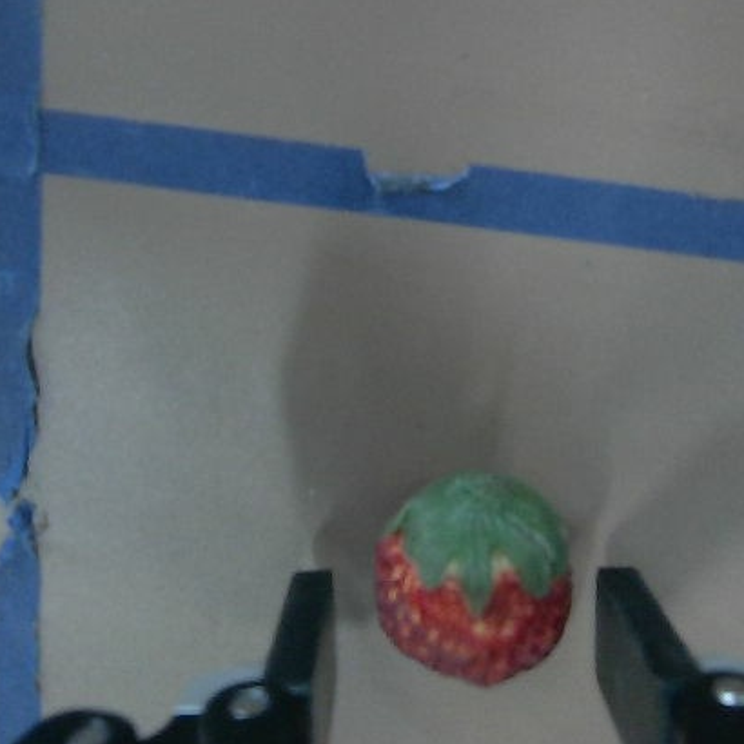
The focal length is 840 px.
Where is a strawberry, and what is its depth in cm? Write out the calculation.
Position in the image: (472, 574)
Endpoints: (473, 472), (473, 683)
Size in pixels = 683 − 472 = 211 px
Physical size ≈ 3.4 cm
Depth = focal length × physical size / size in pixels = 840 × 3.4 / 211 = 13.5 cm
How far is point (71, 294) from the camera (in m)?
0.136
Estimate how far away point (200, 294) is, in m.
0.136
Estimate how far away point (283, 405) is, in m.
0.143
